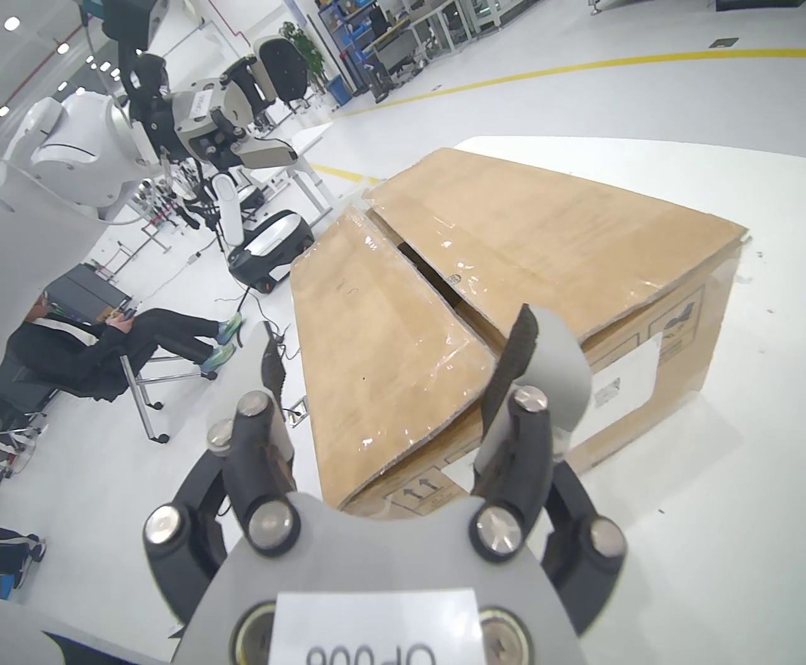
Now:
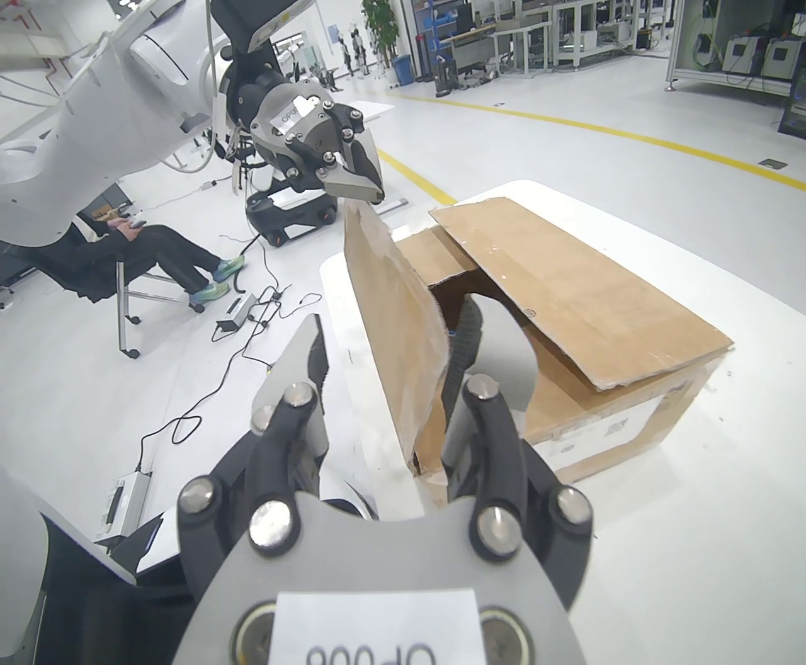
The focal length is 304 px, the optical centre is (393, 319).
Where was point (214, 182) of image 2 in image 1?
[198, 254]
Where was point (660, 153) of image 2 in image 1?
[608, 74]
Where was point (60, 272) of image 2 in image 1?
[71, 383]
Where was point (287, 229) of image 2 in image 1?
[272, 273]
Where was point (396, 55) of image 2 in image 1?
[327, 79]
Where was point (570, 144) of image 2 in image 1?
[517, 98]
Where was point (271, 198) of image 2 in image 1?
[247, 249]
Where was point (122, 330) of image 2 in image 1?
[146, 419]
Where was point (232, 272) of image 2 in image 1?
[233, 332]
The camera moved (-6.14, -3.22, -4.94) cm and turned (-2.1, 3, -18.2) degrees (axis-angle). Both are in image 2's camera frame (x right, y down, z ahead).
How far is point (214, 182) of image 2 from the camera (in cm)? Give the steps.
Match in image 1: (198, 254)
Lens distortion: small
With the camera's turn undone = (198, 254) rotated by (2.1, -3, 18.2) degrees = (206, 177)
Parallax in x = 206 - 214 = -8 px, too small to triangulate
Depth by eye ≈ 367.8 cm
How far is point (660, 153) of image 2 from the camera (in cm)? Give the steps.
Match in image 1: (608, 74)
Lens distortion: too large to triangulate
Depth by eye ≈ 172.6 cm
